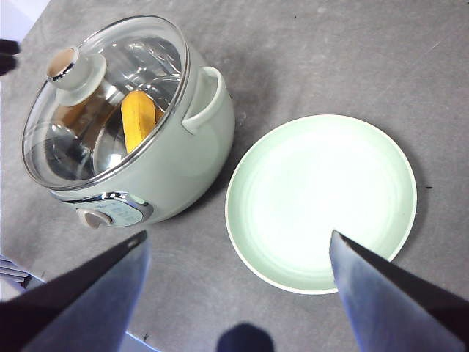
In the gripper's forward direction, the gap from the tips to the lid at column 74, row 137 measures 12.3 inches.
To be in line with the lid at column 74, row 137, the fingertips should slide 8.6 inches to the left.
